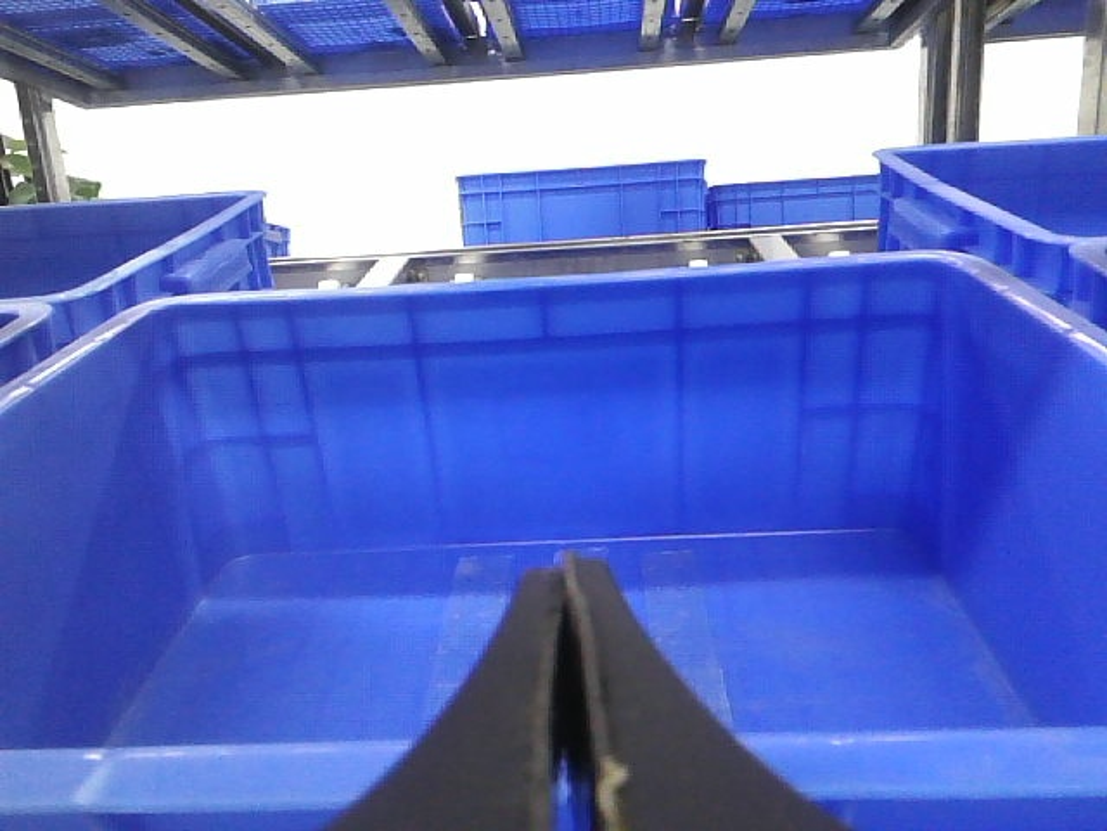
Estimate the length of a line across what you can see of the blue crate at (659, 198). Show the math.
Real size ≈ 38.6 cm
Edges: (460, 211), (705, 194)
Size in the image = sqrt((705 - 460)^2 + (211 - 194)^2) = 246 px
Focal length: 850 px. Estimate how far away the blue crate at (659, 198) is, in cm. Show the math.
Depth = focal length * real size / size in the image = 850 * 38.6 / 246 = 133.4 cm
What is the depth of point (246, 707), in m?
0.387
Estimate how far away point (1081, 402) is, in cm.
31.0
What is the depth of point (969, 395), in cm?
39.3
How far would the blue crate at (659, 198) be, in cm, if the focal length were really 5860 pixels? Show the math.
Depth = focal length * real size / size in the image = 5860 * 38.6 / 246 = 919.5 cm
